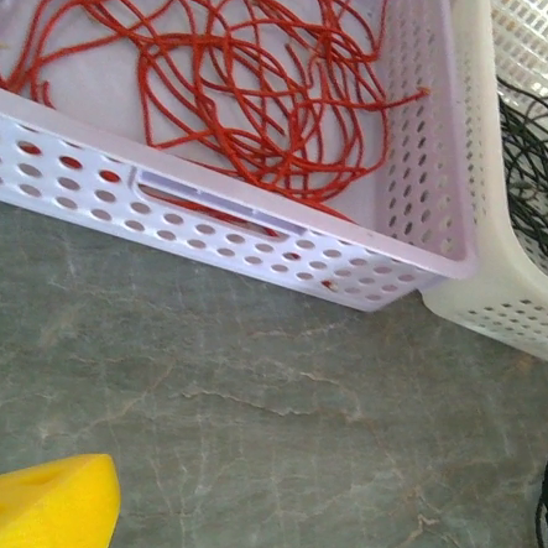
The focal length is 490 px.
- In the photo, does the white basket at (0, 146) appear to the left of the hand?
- Yes.
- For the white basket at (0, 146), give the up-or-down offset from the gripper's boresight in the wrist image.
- 1.7 inches up.
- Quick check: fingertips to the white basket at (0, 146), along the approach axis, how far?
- 4.6 inches.
